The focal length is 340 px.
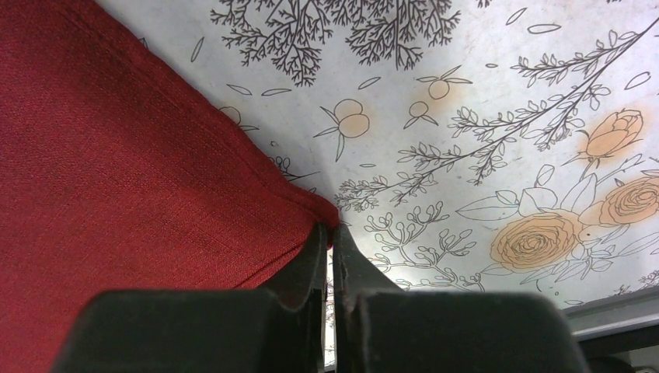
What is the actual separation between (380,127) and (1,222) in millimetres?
172

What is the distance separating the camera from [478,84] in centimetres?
10.8

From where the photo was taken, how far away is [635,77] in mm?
106

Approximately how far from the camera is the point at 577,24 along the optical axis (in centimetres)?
9.7

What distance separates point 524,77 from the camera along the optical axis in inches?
4.19

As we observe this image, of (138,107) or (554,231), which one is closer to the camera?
(138,107)

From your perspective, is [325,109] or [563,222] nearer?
[325,109]

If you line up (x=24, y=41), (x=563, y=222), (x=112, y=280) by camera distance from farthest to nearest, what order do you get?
1. (x=112, y=280)
2. (x=563, y=222)
3. (x=24, y=41)

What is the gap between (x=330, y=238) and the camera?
136 millimetres

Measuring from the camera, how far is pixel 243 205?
14.0cm

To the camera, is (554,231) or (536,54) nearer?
(536,54)

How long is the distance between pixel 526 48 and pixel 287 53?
0.240 feet

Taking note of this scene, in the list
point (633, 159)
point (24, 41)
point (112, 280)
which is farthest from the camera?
point (112, 280)

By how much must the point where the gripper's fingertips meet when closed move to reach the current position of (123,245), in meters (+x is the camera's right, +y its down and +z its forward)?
(-0.098, 0.007, 0.008)

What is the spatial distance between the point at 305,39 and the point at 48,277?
18.2 cm

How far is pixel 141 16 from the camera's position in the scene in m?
0.098

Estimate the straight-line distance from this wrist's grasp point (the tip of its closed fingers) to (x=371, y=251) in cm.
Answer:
2.4

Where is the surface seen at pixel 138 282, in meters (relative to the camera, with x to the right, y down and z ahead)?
(-0.102, 0.048, 0.175)

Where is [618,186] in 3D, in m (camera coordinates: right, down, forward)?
(0.114, -0.002, 0.133)

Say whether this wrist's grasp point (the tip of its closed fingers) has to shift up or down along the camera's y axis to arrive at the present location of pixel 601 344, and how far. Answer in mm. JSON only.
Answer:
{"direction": "down", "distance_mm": 75}

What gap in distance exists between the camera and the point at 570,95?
0.360ft

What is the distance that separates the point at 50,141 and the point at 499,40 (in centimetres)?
15.8

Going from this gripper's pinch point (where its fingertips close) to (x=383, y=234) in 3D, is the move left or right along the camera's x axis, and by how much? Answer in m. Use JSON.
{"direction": "right", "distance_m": 0.024}

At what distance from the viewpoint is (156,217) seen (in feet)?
0.476

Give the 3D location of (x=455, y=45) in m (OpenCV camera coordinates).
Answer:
(0.037, -0.044, 0.101)

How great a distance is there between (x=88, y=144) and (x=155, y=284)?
0.277ft

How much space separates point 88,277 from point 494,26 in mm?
212
